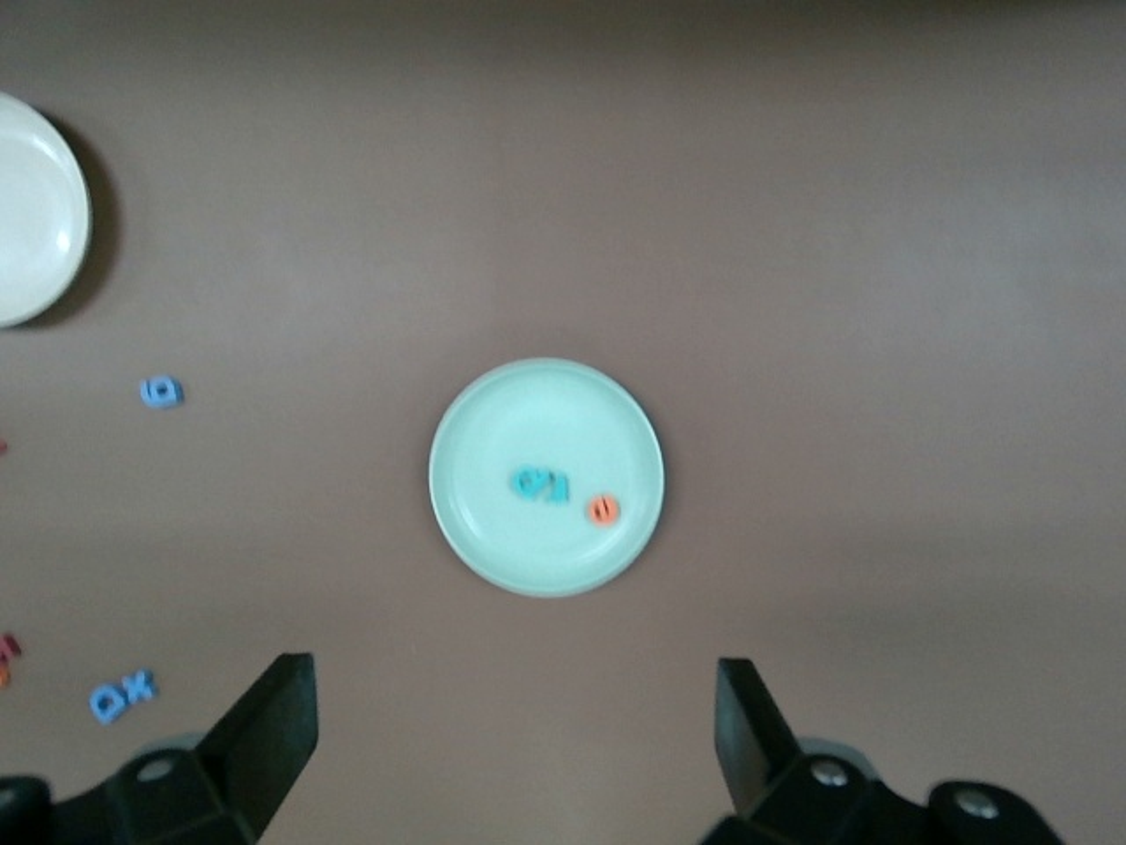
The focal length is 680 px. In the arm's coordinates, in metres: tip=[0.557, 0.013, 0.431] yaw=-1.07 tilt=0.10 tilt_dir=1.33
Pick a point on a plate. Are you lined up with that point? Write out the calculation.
Plate: pixel (546, 456)
Spot straight below the gripper: (585, 468)
Gap right in the picture ≈ -0.034 m
Gap up in the picture ≈ 0.011 m
Picture right, in the arm's axes = (cos(yaw), sin(yaw)) = (cos(-1.07), sin(-1.07)) = (0.480, -0.877)
Picture up, in the arm's axes = (-sin(yaw), cos(yaw)) = (0.877, 0.480)
Move = gap right · picture right + gap up · picture up = -0.034 · (0.480, -0.877) + 0.011 · (0.877, 0.480) = (-0.007, 0.035) m
Goal = tip + move = (0.557, 0.013) + (-0.007, 0.035) = (0.550, 0.048) m
Distance to move = √((-0.007)² + 0.035²) = 0.036 m
Lined up (within 0.02 m)? 0.036 ≥ 0.02, so no
